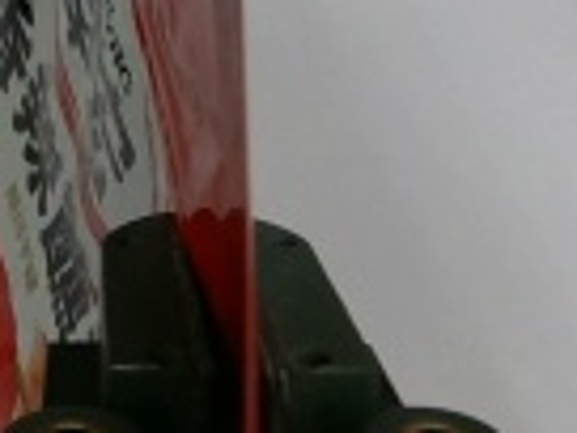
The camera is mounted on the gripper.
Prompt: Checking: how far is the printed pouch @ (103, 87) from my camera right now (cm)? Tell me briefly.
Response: Around 13.2 cm.

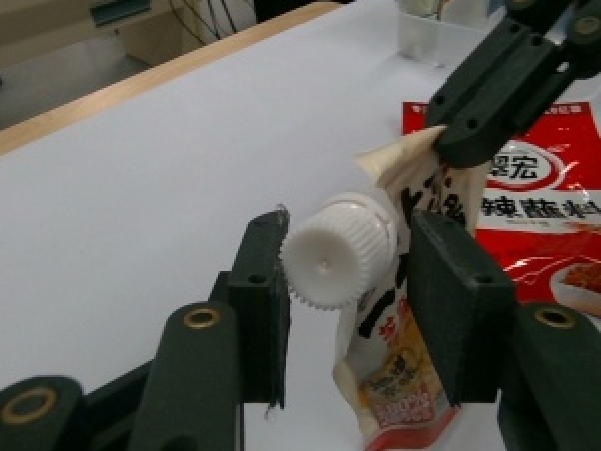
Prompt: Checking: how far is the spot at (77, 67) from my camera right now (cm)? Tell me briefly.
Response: Around 195.2 cm.

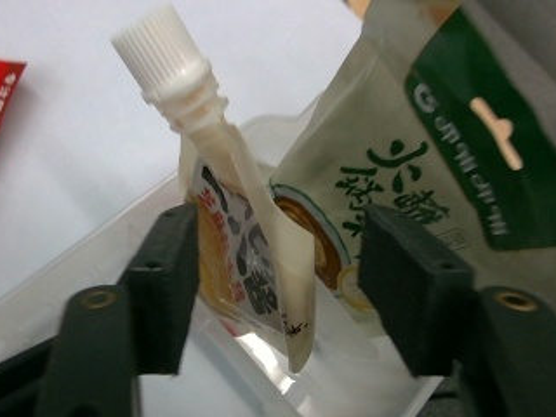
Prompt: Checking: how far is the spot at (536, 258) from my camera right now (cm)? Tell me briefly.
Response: Around 12.7 cm.

